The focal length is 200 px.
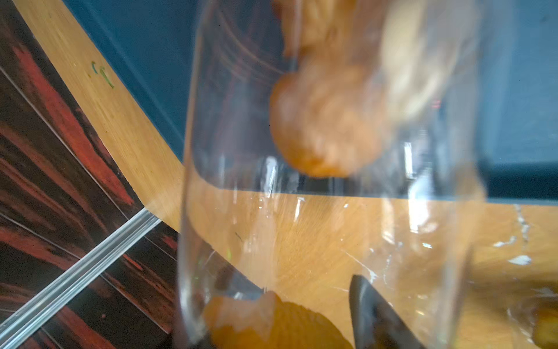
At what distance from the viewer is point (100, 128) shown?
26.0 centimetres

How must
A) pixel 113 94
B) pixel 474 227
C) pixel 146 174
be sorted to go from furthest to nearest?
pixel 146 174 → pixel 113 94 → pixel 474 227

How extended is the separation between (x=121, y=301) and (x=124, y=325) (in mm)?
48

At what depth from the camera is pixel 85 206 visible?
15.28 inches

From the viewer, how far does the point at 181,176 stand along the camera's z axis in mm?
230

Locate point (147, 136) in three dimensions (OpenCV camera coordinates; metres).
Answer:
(-0.150, -0.041, 0.212)

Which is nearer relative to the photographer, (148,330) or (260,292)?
(260,292)

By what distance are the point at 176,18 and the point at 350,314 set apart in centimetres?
15.3

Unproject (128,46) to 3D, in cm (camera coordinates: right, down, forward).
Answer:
(-10.9, -8.5, 13.5)

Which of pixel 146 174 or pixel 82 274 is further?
pixel 82 274

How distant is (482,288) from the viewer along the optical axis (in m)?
0.125

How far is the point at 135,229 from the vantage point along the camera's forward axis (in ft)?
1.635

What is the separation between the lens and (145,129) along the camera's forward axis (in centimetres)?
20.5

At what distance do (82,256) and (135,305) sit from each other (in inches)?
6.11

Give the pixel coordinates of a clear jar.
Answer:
(332, 211)

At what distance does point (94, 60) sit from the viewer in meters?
0.172

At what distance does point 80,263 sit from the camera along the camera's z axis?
43.0 cm

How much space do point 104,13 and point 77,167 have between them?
0.343 meters
